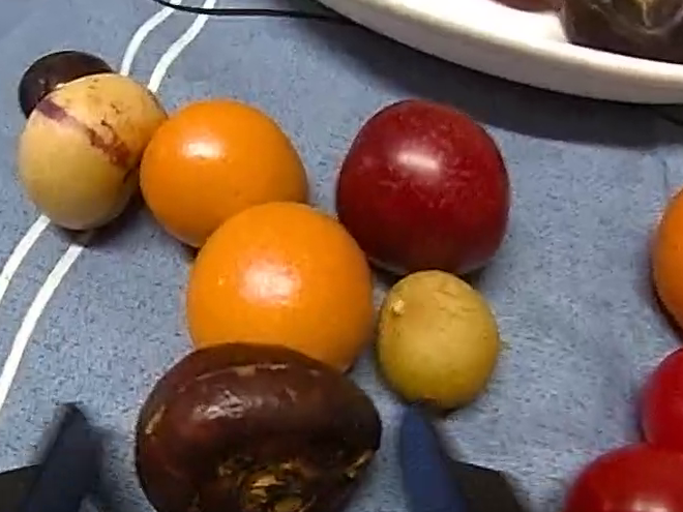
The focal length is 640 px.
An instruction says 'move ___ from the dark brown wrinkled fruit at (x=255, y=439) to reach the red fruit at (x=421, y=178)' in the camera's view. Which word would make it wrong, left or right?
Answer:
left
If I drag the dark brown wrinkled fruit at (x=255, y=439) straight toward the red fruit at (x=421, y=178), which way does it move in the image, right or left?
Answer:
right
